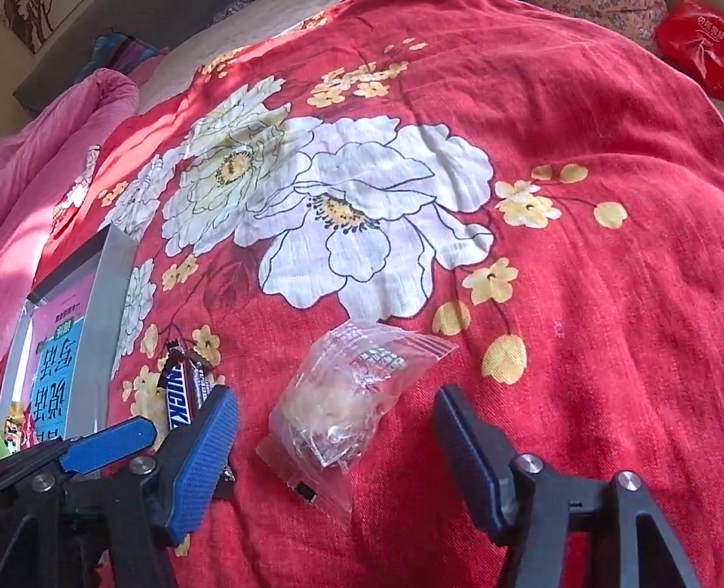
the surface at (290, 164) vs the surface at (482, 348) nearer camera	The surface at (482, 348)
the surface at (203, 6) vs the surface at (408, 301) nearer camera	The surface at (408, 301)
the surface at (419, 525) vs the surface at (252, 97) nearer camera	The surface at (419, 525)
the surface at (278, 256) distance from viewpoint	0.189 m
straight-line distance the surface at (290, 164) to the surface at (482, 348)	0.162 m
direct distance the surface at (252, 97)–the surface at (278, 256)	0.278 m
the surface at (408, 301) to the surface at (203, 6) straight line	2.028 m
